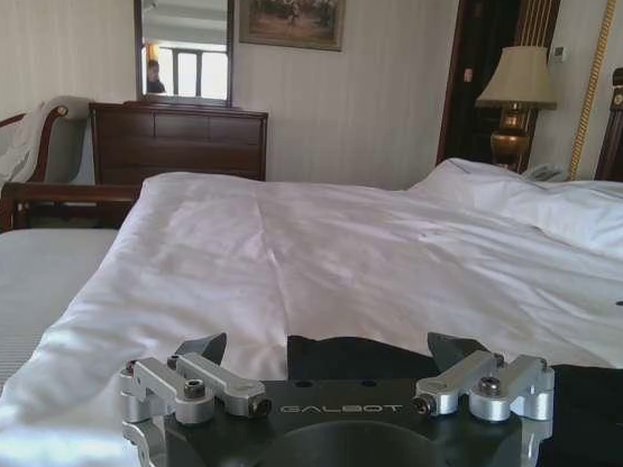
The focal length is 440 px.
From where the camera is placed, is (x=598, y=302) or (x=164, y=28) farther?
(x=164, y=28)

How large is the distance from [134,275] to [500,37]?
3.72 meters

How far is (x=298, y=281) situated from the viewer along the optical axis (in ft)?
2.24

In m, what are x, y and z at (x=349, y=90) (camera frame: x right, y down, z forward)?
(0.311, -1.166, 3.625)

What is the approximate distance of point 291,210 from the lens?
3.908ft

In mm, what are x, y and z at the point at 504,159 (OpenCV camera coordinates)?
(1145, -436, 2641)

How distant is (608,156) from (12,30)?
3749 millimetres

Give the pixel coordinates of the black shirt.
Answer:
(351,358)

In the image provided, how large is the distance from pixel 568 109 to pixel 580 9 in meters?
0.52

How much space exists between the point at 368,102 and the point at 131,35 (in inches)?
73.88

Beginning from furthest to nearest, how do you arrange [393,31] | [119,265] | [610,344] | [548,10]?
[393,31] → [548,10] → [119,265] → [610,344]

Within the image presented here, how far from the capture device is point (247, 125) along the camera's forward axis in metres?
3.07

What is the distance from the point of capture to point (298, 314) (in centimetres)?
57.7

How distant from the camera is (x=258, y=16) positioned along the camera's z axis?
10.889 ft

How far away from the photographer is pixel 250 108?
349.9 cm

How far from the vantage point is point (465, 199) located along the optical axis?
153.1cm

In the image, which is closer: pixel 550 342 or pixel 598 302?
pixel 550 342

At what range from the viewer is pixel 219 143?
3049mm
